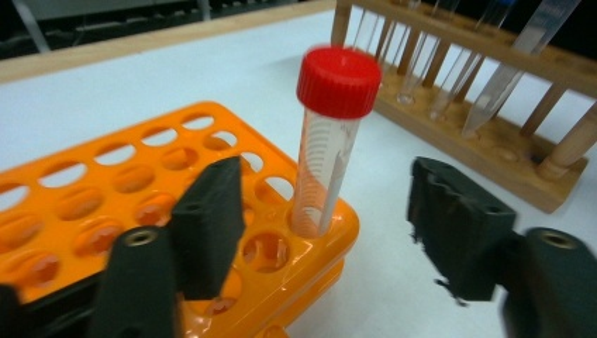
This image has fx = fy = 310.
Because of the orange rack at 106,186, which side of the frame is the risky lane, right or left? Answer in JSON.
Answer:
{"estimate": "left"}
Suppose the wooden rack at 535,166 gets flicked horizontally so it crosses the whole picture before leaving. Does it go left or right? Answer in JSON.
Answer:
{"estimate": "left"}
